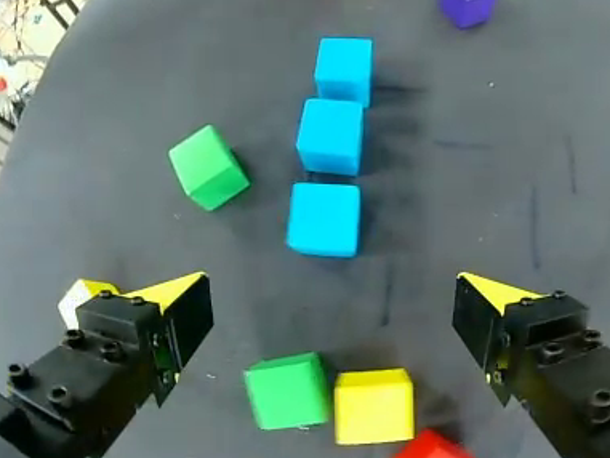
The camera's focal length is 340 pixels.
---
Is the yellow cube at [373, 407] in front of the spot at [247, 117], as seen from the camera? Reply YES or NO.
YES.

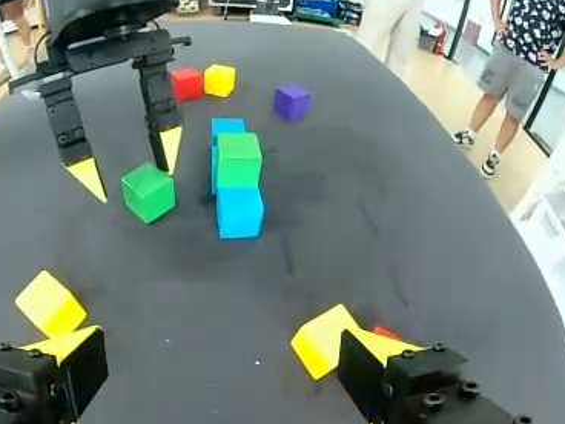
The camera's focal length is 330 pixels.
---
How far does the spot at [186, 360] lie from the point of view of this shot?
0.174 m.

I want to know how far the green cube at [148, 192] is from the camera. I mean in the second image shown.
0.220 m.

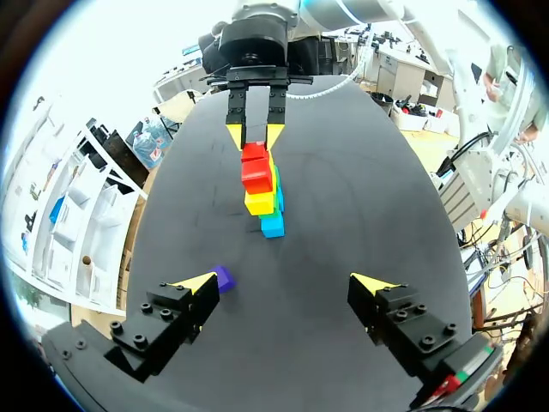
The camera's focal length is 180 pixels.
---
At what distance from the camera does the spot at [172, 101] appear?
1.161 m.

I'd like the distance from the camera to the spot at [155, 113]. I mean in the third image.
1.246 m.

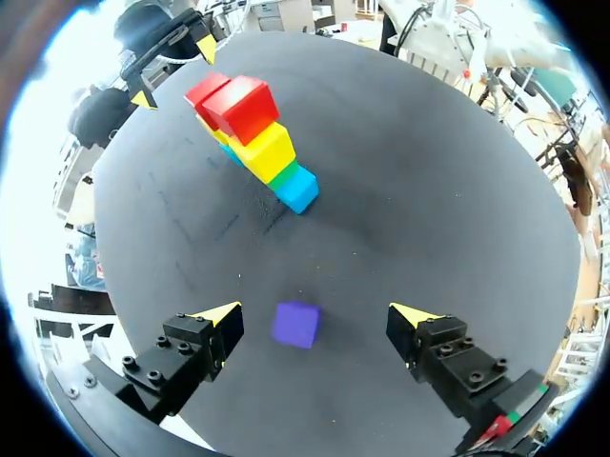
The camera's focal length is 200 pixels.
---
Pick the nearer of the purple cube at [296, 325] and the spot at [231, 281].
The purple cube at [296, 325].

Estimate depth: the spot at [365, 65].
0.248 m.

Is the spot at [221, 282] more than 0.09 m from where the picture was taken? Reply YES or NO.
YES.

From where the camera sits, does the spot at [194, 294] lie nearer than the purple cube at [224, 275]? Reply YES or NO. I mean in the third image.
YES.

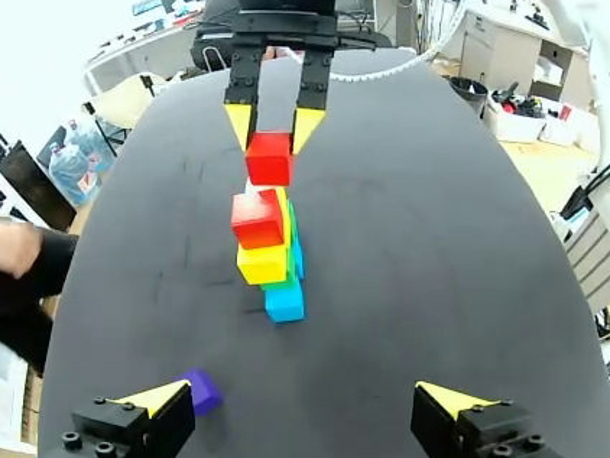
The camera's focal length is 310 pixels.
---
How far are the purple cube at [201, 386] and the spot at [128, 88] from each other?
1.623 m.

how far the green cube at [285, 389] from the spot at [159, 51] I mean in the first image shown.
0.261 m.

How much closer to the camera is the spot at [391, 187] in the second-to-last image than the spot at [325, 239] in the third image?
0.084 m.

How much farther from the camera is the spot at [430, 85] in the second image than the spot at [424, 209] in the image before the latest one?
2.389 m.

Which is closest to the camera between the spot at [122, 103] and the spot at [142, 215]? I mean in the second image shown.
The spot at [142, 215].

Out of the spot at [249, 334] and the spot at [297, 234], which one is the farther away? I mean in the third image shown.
The spot at [297, 234].

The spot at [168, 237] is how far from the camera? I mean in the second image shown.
0.233 m.

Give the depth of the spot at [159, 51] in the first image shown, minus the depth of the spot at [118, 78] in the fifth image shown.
-2.234 m.

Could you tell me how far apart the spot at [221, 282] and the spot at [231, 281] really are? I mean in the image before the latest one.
0.012 m.

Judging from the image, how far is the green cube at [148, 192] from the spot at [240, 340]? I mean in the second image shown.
0.122 m.

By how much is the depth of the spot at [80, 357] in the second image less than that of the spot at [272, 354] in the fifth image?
0.182 m.

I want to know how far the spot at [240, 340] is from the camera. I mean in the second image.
0.190 m.

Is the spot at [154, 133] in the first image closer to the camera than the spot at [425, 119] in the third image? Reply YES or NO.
YES.

